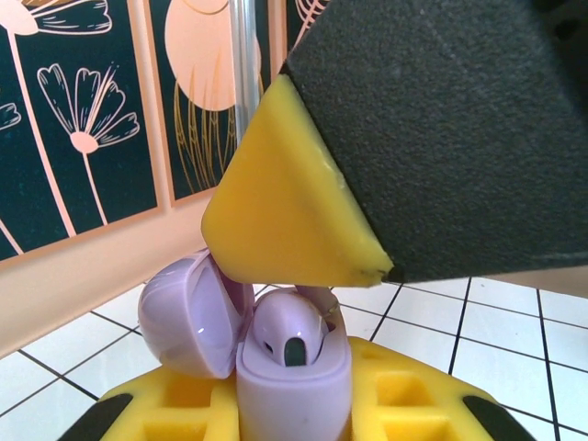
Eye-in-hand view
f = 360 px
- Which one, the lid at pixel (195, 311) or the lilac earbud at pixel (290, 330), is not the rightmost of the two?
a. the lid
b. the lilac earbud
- a
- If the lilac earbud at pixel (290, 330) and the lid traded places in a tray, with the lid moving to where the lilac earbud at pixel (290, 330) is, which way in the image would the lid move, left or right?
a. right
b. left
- a
